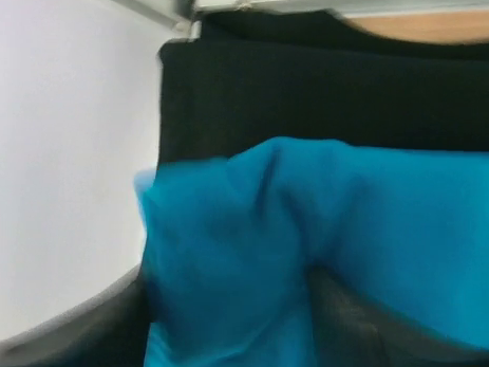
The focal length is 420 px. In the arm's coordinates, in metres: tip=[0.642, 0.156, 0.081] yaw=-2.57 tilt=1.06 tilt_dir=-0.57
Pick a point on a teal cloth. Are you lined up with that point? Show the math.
Teal cloth: pixel (463, 241)
Where the gripper would land, going straight down: (235, 274)
Error right in the picture ≈ 0.072 m
Error up in the picture ≈ 0.012 m
Picture right, in the arm's axes = (cos(yaw), sin(yaw)) = (cos(-2.57), sin(-2.57)) = (-0.841, -0.541)
Picture up, in the arm's axes = (-sin(yaw), cos(yaw)) = (0.541, -0.841)
Move = error right * picture right + error up * picture up = 0.072 * (-0.841, -0.541) + 0.012 * (0.541, -0.841) = (-0.054, -0.049) m
New position = tip + move = (0.642, 0.156) + (-0.054, -0.049) = (0.588, 0.107) m
Length of the move = sqrt((-0.054)^2 + (-0.049)^2) = 0.073 m
Lined up (within 0.02 m)? 0.073 >= 0.02, so no
